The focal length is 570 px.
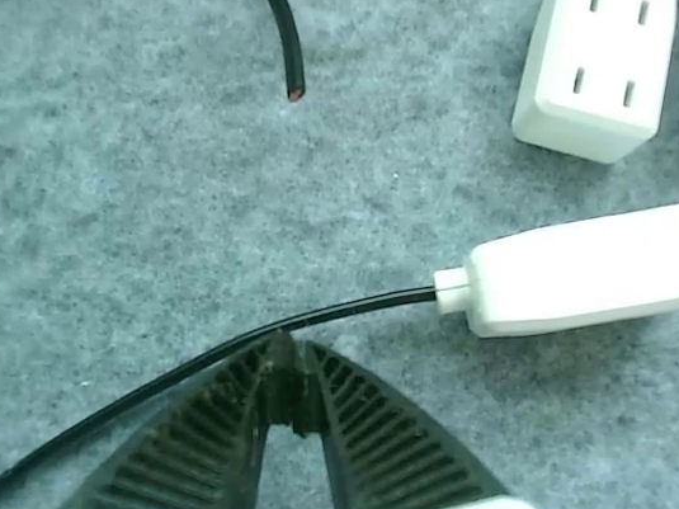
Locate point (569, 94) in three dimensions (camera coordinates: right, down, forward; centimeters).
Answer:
(5.3, -3.7, 13.1)

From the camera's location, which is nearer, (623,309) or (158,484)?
(158,484)

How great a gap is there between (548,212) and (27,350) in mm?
135

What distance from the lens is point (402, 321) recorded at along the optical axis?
0.142 metres

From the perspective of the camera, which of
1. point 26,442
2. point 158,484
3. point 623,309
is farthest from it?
point 26,442

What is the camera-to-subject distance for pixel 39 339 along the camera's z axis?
144 millimetres

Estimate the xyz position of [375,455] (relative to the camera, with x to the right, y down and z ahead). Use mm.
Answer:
(6, 32, 91)

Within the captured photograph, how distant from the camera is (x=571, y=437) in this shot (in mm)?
137

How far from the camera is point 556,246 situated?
4.79 inches

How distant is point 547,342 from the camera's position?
140 mm

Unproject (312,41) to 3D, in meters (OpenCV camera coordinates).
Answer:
(-0.007, -0.059, 0.156)

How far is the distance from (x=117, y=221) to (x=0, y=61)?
5.8 cm

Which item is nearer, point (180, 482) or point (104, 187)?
point (180, 482)

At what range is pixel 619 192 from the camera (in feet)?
0.480

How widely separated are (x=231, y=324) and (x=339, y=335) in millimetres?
27

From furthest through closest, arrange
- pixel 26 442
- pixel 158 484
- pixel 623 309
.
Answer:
pixel 26 442 → pixel 623 309 → pixel 158 484

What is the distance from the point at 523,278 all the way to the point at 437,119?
52mm

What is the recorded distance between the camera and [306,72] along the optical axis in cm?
15.5

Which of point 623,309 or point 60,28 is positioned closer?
point 623,309

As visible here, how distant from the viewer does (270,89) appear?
154 mm

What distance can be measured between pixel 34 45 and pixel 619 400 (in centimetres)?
17.9

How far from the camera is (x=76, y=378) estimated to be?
0.142 meters
